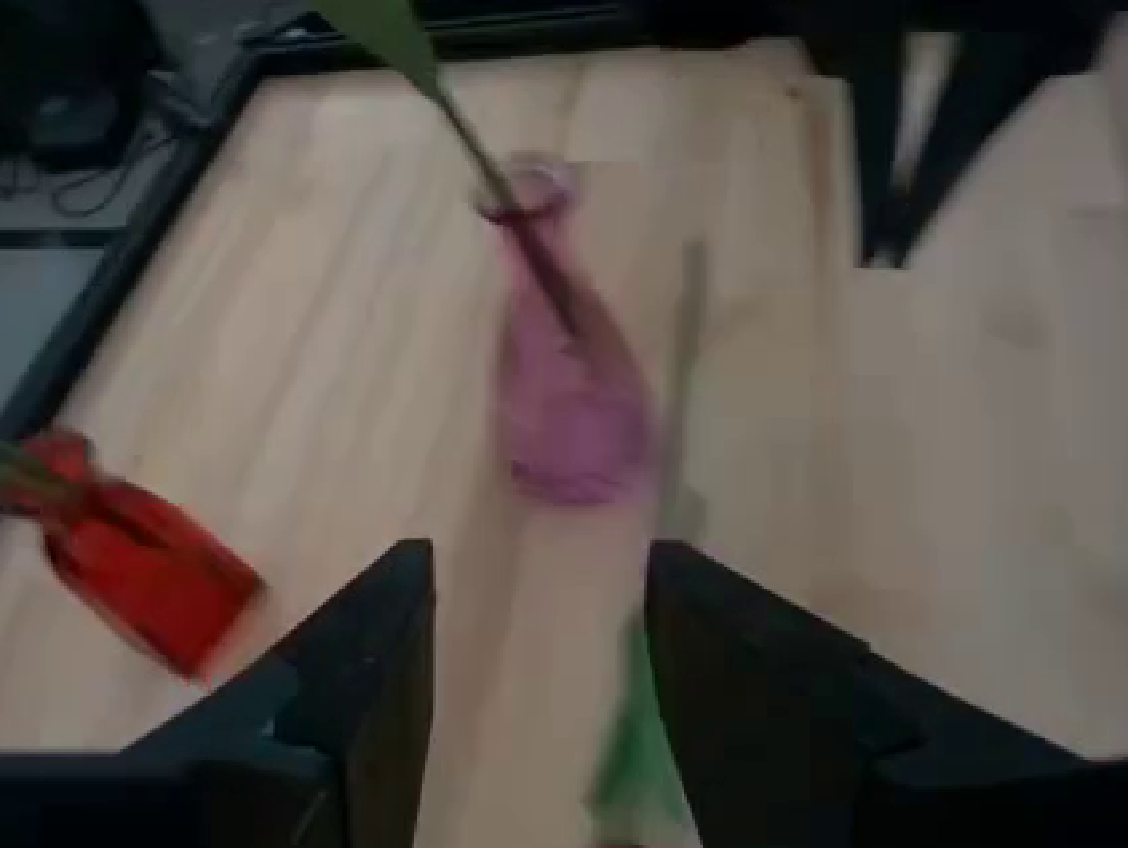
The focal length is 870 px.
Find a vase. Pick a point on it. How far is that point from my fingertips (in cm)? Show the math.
Where the fingertips would meet: pixel (553, 587), depth ≈ 11.0 cm
Vase: pixel (137, 560), depth ≈ 32.6 cm
Forward = object depth − fingertip depth = 32.6 − 11.0 = 21.6 cm
Right of the fingertips ≈ -13.7 cm
Down from the fingertips ≈ 2.8 cm
Total distance = √(forward² + right² + down²) = √(21.6² + (-13.7)² + 2.8²) = 25.7 cm
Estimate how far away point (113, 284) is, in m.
0.52
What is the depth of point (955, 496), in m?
0.33
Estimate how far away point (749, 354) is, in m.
0.40
